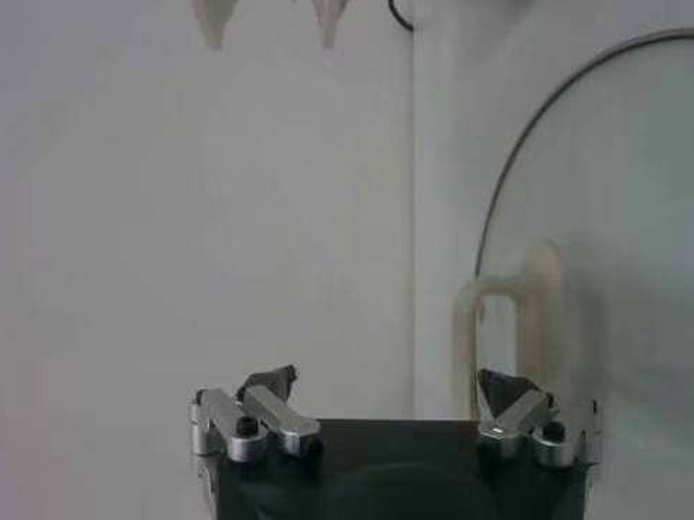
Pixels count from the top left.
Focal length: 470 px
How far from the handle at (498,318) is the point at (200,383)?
Close to 374 millimetres.
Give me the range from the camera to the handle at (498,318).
Roughly 313 millimetres from the viewpoint.
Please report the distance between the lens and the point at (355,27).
Close to 569 millimetres.
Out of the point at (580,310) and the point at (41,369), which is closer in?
The point at (580,310) is closer.
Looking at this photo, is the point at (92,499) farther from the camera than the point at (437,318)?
Yes.
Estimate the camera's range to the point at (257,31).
Approximately 566 millimetres.
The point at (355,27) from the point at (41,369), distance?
Approximately 542 millimetres.
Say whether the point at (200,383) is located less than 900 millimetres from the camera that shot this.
Yes.
